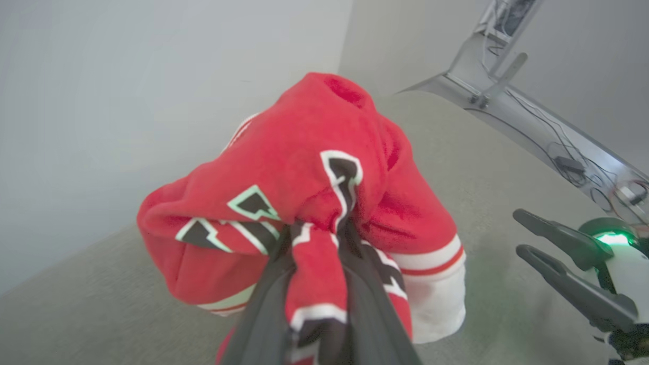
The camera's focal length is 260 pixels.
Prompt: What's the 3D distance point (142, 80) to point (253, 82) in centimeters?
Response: Roughly 15.9 cm in a straight line.

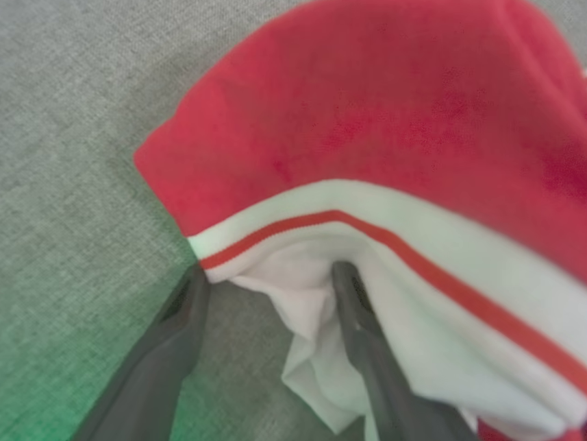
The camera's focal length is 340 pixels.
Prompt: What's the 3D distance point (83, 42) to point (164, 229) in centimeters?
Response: Roughly 5.8 cm in a straight line.

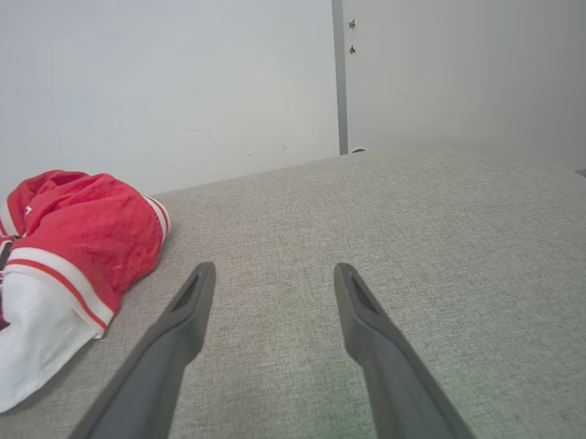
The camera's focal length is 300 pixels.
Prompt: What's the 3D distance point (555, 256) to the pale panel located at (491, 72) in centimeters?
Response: Roughly 56.4 cm in a straight line.

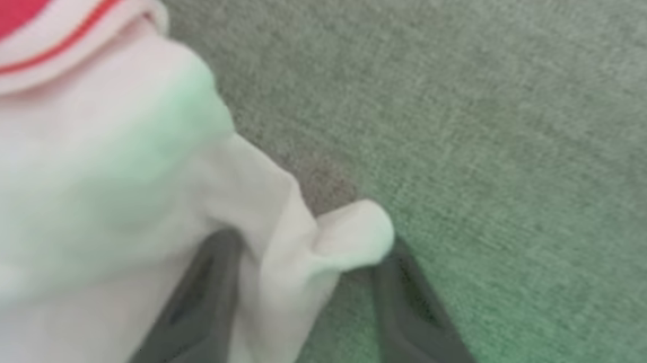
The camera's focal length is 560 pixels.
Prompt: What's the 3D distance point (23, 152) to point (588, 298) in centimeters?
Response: Roughly 10.7 cm in a straight line.

